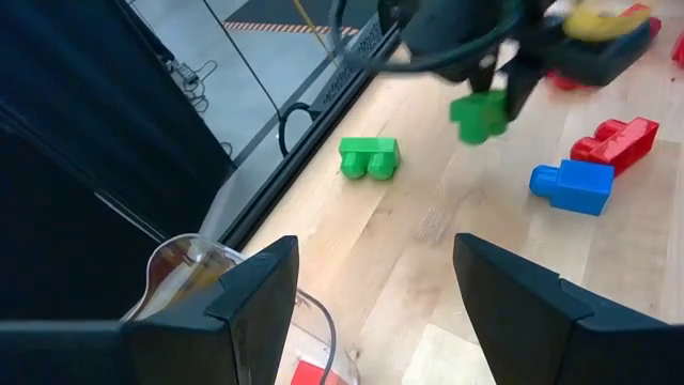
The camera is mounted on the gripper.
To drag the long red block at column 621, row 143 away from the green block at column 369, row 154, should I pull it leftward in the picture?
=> no
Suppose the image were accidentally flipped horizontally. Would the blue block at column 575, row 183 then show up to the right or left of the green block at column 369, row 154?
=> left
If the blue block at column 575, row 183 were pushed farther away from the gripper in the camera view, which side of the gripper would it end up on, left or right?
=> right
